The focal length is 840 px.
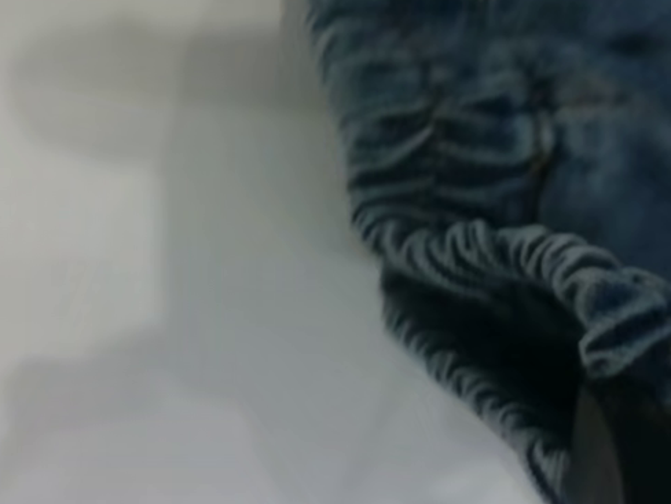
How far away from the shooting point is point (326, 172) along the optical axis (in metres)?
0.202

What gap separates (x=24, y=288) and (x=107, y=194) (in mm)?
28

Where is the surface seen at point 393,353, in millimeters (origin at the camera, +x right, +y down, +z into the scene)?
(15, 25, 210)

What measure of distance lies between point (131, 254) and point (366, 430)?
7.2cm

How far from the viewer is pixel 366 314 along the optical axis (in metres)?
0.208

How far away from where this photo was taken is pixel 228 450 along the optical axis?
205mm

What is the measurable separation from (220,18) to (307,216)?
0.163 feet

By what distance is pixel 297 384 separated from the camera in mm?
206

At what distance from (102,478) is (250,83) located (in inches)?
3.90

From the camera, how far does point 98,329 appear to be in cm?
19.5

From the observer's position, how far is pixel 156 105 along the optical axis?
0.192 metres

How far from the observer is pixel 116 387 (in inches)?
7.77

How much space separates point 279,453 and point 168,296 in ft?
0.157

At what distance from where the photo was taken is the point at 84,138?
190mm

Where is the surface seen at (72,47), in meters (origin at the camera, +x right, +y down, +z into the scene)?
(-0.058, -0.045, 0.187)

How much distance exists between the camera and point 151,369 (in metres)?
0.198

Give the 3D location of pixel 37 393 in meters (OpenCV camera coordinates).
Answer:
(-0.068, 0.032, 0.194)
